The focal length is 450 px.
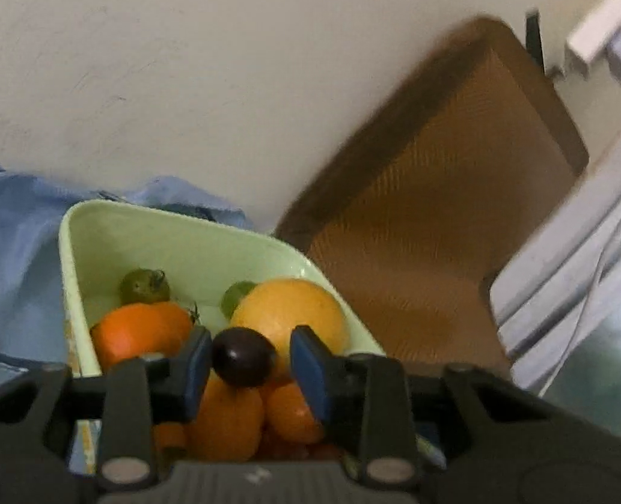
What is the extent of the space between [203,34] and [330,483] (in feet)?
0.765

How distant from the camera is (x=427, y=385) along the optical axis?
0.094 meters

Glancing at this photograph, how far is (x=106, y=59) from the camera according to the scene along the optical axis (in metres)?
0.208

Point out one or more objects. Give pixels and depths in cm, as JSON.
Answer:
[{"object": "light green tub", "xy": [186, 240], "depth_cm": 23.5}]

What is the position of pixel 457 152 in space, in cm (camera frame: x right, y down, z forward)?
(11.9, -7.8, 33.9)

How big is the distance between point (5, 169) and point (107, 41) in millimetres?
102

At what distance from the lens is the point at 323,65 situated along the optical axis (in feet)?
0.878

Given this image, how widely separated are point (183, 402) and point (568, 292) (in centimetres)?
61.1

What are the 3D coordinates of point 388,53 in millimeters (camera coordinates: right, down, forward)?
(56, -133, 279)

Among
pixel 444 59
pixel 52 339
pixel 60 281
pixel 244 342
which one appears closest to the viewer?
pixel 244 342

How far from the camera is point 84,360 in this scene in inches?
5.07

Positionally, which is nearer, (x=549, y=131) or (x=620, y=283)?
(x=549, y=131)

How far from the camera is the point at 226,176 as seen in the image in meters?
0.301

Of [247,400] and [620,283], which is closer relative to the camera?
[247,400]

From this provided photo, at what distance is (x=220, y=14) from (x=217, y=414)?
20.1cm

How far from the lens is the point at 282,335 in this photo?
0.210m

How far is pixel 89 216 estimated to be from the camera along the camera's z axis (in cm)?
19.3

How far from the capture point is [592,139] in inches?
18.74
